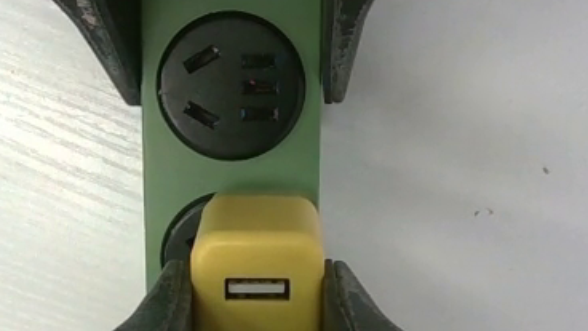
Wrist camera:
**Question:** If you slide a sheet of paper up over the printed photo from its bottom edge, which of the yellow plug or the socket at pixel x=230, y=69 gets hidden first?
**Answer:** the yellow plug

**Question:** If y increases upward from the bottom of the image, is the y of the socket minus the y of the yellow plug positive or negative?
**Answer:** positive

